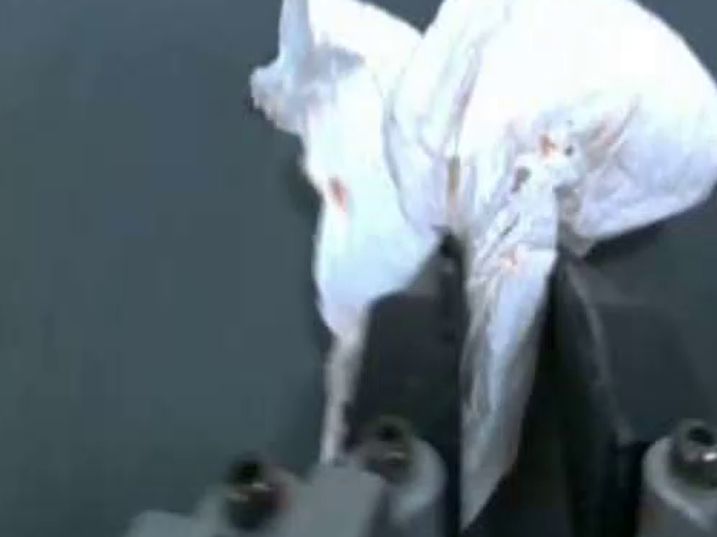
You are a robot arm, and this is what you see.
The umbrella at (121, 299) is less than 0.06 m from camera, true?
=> not in view
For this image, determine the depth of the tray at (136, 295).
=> no tray in view
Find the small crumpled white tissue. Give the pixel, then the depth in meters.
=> (562, 106), 0.114 m
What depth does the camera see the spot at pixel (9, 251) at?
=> 0.141 m
